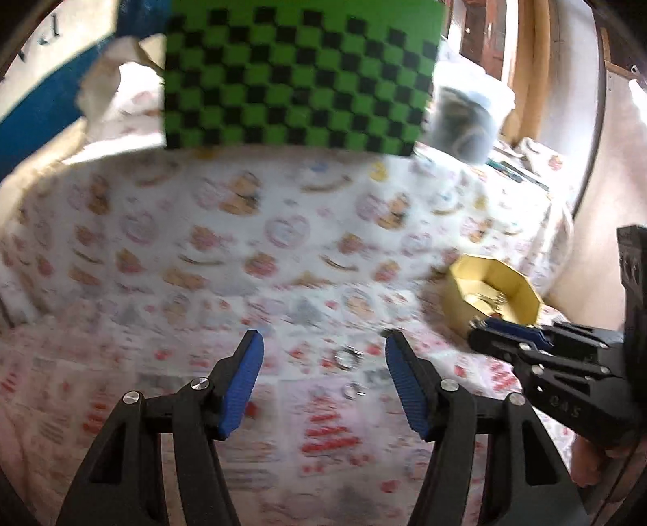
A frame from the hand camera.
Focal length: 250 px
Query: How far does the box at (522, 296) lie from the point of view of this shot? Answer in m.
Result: 0.240 m.
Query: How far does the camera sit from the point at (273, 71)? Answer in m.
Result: 0.109 m.
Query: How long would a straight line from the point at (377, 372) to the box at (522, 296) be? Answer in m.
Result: 0.223 m.
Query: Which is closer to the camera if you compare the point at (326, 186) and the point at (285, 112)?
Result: The point at (285, 112).
